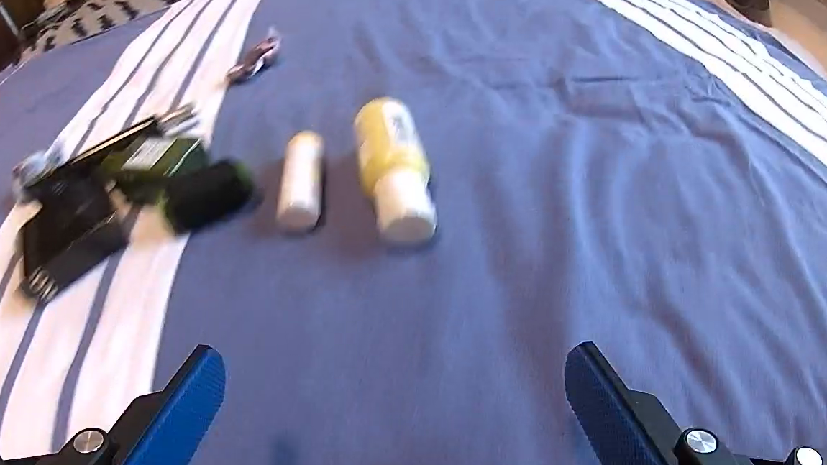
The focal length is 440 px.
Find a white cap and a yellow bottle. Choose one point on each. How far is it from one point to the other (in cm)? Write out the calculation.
White cap: at (405, 213), depth ≈ 18.1 cm
Yellow bottle: at (390, 152), depth ≈ 20.1 cm
Offset in the image plane ≈ 3.0 cm
Depth offset = 20.1 - 18.1 = 2.0 cm
Total distance = √(offset in the image plane² + depth offset²) = √(3.0² + 2.0²) = 3.6 cm
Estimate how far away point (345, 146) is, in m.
0.257
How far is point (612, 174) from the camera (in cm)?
22.6
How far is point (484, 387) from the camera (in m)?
0.145
